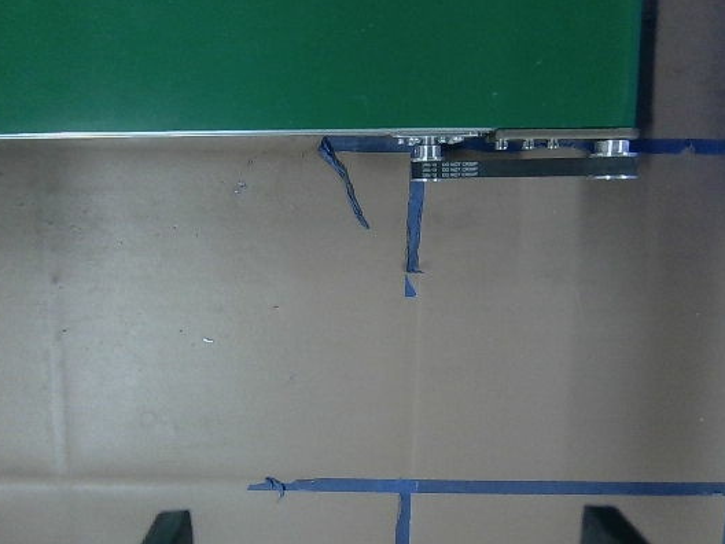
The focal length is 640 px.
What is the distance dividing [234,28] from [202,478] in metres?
0.305

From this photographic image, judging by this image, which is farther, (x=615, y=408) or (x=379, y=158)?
(x=615, y=408)

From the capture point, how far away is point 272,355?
44.3 centimetres

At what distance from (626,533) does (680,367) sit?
365 mm

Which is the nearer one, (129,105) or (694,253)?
(129,105)

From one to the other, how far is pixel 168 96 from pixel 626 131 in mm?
251

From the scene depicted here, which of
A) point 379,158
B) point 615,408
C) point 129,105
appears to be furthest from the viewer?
point 615,408

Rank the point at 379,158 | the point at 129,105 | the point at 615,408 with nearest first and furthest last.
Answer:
1. the point at 129,105
2. the point at 379,158
3. the point at 615,408

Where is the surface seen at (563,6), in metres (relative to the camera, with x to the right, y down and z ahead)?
(0.108, -0.142, 0.351)

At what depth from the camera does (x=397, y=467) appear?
45.7 centimetres

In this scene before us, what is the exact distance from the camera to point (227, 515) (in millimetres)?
458

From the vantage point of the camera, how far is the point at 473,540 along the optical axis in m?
0.467

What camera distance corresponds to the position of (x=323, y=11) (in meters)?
0.347

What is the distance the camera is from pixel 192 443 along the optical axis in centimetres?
45.0

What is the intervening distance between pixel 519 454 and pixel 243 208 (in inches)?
10.27

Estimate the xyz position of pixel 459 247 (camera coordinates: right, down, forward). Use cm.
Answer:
(6.5, -1.6, 43.7)

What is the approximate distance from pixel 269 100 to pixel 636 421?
333 mm

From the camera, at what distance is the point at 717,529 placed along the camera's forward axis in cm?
47.1

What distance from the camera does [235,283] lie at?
0.435m

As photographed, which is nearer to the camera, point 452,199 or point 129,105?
point 129,105

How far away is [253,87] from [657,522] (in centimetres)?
41.3

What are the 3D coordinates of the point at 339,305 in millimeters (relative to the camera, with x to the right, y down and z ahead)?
(-16, 23, 440)

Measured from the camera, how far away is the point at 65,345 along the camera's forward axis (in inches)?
17.22
